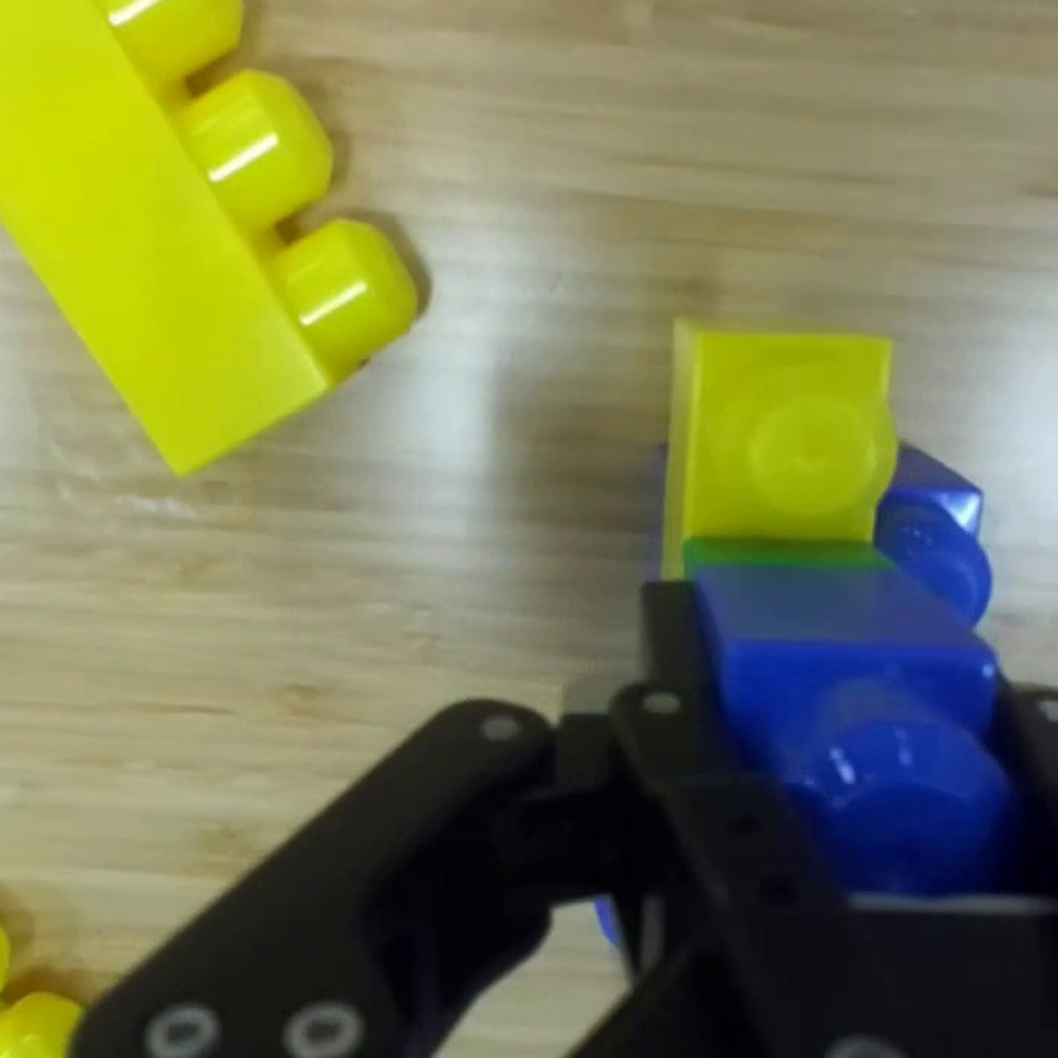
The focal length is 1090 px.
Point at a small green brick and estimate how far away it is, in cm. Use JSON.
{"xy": [705, 553], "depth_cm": 17.0}
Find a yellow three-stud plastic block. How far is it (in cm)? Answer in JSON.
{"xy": [142, 181], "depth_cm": 20.3}
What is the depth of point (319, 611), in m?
0.259
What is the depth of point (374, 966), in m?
0.088
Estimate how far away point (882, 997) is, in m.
0.075
